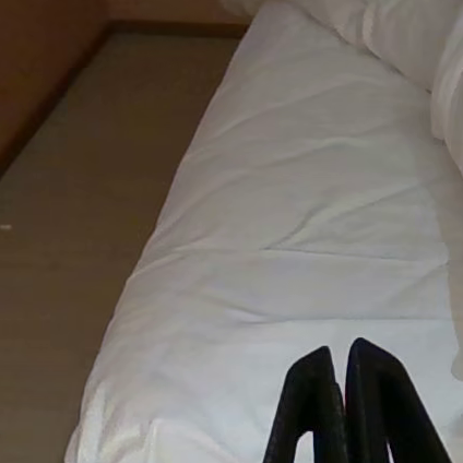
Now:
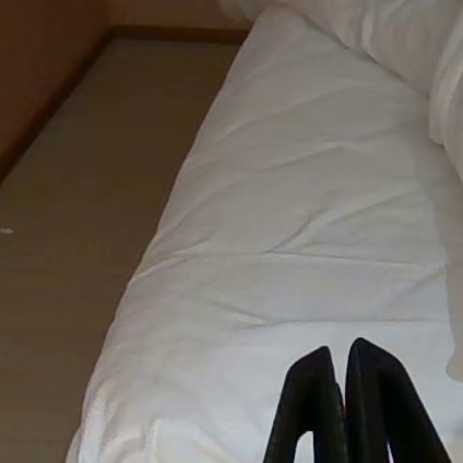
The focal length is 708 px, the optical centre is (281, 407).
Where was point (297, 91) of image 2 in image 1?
[298, 86]
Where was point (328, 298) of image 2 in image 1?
[328, 295]
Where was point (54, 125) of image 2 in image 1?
[52, 119]
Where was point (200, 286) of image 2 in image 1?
[200, 283]
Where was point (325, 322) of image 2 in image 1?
[326, 320]
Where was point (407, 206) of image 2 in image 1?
[409, 203]
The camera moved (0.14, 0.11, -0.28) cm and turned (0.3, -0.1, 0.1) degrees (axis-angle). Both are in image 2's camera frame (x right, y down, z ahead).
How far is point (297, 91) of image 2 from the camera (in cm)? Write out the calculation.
Same point in image 1: (298, 86)
Lens distortion: small
Corrected for the turn = (298, 86) rotated by (-0.3, 0.1, -0.1) degrees = (299, 90)
Disparity in x = 299 - 297 = 2 px, too small to triangulate
Depth ≈ 69.3 cm
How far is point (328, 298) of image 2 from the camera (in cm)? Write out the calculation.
Same point in image 1: (328, 295)
Lens distortion: small
Corrected for the turn = (328, 295) rotated by (-0.3, 0.1, -0.1) degrees = (329, 299)
Disparity in x = 329 - 328 = 1 px, too small to triangulate
Depth ≈ 47.1 cm
